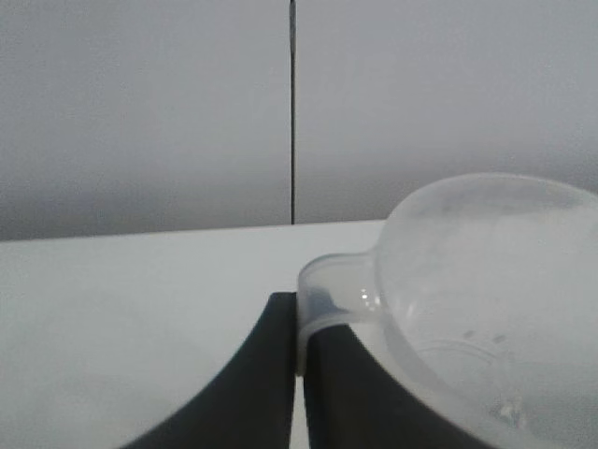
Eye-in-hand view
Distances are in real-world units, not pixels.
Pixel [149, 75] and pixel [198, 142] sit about 86 millimeters from each other.
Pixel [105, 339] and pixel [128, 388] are 53 millimeters apart.
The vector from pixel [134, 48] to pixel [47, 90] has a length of 97 millimeters.
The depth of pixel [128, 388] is 337 millimeters.
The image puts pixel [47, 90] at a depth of 470 millimeters.
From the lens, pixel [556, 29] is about 486 millimeters away.
